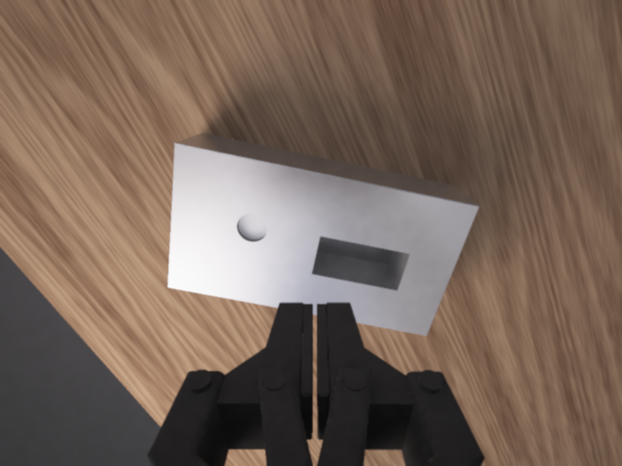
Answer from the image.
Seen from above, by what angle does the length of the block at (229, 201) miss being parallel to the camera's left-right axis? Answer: 11°
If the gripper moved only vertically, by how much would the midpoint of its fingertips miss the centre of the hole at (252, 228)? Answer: 3.9 centimetres
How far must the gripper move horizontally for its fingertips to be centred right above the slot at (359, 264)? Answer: 4.0 centimetres
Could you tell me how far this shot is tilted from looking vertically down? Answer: 23°
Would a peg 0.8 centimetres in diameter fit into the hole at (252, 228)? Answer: Yes
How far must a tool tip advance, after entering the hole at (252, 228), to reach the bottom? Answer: 0.4 centimetres
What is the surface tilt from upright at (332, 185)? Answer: 90°
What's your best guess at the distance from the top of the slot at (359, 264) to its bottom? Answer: 3.3 centimetres
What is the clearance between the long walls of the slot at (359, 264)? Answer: 2.5 centimetres
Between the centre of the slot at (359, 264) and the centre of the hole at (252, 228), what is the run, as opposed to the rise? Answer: 6.4 centimetres
